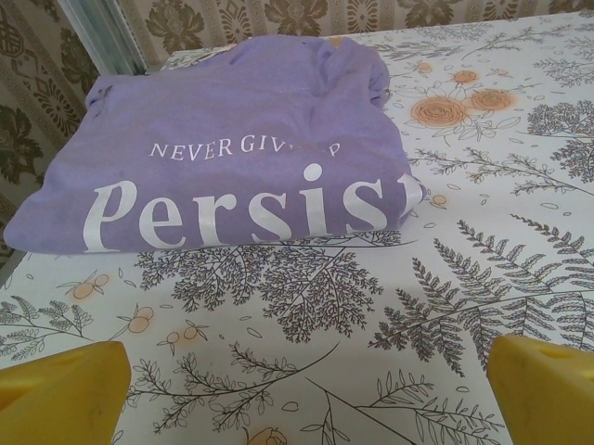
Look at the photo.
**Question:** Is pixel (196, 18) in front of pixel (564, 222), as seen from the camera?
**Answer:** No

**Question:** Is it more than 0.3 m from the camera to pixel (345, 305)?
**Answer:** No

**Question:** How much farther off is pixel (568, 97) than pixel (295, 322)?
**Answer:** About 0.084 m

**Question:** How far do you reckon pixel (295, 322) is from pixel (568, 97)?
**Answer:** About 0.257 m

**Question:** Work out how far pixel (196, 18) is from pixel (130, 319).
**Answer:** About 0.356 m

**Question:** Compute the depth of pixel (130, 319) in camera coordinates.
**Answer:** About 0.192 m

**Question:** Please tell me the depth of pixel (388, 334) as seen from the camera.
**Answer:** About 0.167 m

